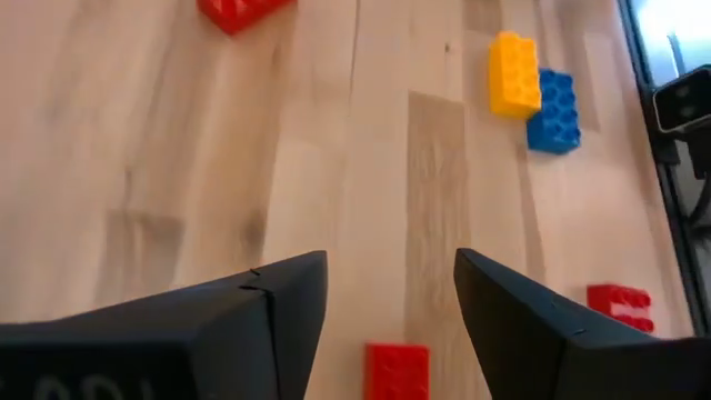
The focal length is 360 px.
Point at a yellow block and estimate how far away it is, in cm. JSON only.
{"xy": [514, 87], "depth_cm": 27.0}
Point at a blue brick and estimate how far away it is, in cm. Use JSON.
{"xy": [551, 126], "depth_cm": 26.8}
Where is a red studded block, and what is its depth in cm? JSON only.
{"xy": [620, 301], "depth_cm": 23.6}
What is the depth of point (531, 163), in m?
0.275
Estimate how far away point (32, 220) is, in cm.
18.0
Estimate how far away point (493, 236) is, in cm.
24.7
